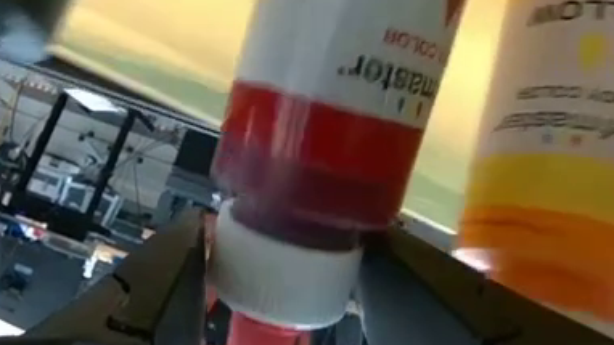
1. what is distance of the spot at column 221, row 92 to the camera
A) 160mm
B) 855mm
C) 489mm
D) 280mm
D
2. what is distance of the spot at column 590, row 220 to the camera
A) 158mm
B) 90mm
B
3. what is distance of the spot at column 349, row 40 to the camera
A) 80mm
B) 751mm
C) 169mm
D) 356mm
A
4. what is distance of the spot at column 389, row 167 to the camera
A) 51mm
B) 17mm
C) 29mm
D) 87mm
D
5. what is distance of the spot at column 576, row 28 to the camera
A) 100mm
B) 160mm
A
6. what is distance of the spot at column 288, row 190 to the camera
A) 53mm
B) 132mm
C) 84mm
C
